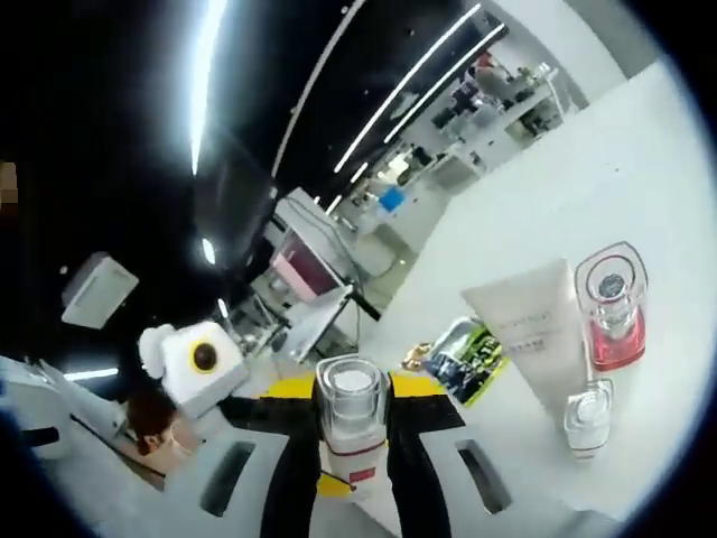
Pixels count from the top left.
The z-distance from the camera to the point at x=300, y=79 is 213.3 centimeters.
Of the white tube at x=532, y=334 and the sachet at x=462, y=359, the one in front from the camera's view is the white tube.
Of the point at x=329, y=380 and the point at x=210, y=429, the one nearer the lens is the point at x=329, y=380.
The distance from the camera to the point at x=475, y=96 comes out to 316.4 centimeters.
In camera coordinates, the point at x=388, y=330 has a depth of 60.4 centimeters.
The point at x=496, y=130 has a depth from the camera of 169.2 centimeters.
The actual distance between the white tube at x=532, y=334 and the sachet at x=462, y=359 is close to 25.0 centimeters.
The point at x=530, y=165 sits 58.1 centimeters from the camera.
